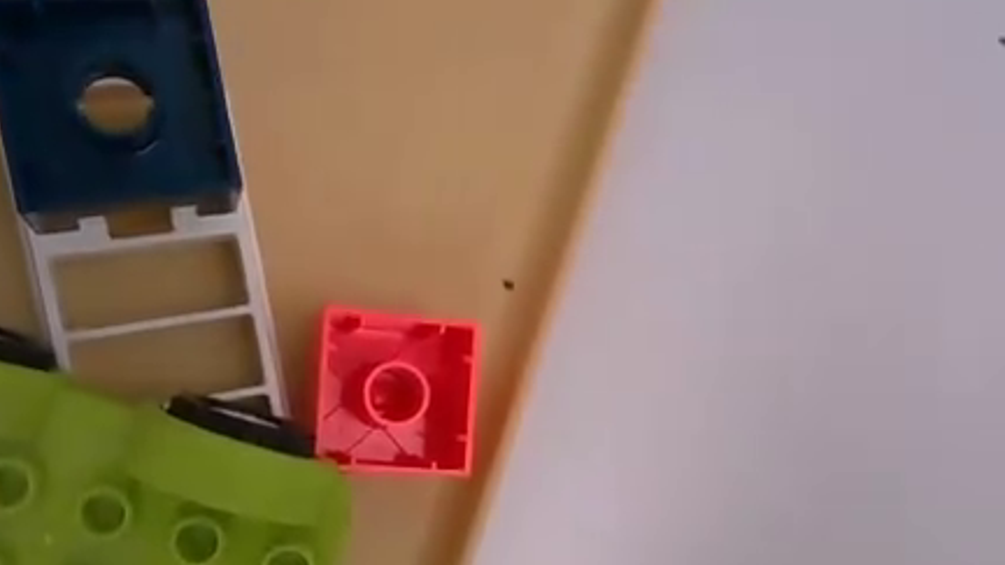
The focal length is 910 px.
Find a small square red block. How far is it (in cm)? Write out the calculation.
Pixel: (394, 394)
Edges: (391, 472), (399, 314)
Size in the image = √((399 - 391)² + (472 - 314)²) = 158 px
True size ≈ 3.2 cm
Distance from the camera = focal length × true size / size in the image = 910 × 3.2 / 158 = 18.4 cm
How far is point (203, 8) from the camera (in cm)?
14.4
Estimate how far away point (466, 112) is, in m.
0.210
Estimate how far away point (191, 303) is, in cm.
18.5
